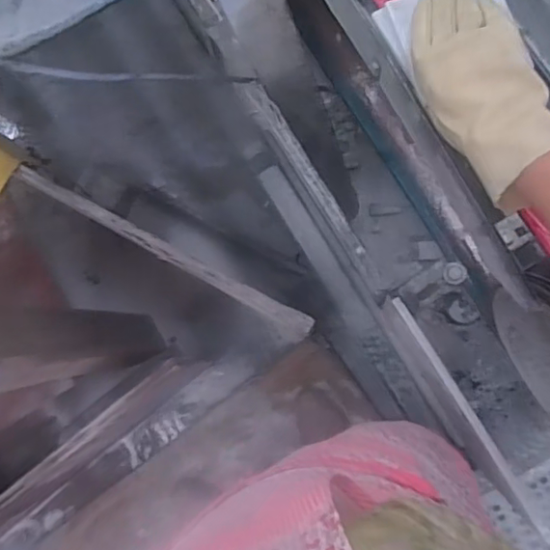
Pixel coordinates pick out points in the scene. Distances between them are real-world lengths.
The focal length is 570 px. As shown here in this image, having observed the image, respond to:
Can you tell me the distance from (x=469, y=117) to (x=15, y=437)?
1151 millimetres

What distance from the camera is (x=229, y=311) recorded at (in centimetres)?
124.3

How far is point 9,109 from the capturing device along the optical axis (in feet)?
4.583

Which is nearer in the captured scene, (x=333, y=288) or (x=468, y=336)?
(x=333, y=288)

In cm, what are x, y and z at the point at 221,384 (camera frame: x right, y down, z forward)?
(-11.3, 23.0, 124.4)

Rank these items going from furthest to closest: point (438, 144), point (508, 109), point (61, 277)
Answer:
point (61, 277) → point (438, 144) → point (508, 109)

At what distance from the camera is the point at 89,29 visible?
1286 millimetres

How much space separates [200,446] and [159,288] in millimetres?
344

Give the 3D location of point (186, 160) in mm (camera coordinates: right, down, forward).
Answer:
(-196, -255, 1258)

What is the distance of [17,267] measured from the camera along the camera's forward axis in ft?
3.204

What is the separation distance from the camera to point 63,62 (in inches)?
51.81

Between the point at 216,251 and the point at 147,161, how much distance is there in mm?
272

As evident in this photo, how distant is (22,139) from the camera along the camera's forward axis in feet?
4.569

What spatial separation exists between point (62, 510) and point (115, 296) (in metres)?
0.457

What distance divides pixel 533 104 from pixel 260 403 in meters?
0.846

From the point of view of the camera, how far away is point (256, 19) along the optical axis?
2.004 feet

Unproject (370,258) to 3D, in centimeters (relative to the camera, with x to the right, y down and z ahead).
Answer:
(20.9, -3.9, 124.8)

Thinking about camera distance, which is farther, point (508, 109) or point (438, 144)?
point (438, 144)

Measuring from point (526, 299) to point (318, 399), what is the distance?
0.725 meters

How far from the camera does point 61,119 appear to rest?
1387 mm

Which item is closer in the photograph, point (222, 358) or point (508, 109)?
point (508, 109)

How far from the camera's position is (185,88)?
1195 mm

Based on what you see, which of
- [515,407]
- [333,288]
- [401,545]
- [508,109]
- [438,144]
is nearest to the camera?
[401,545]
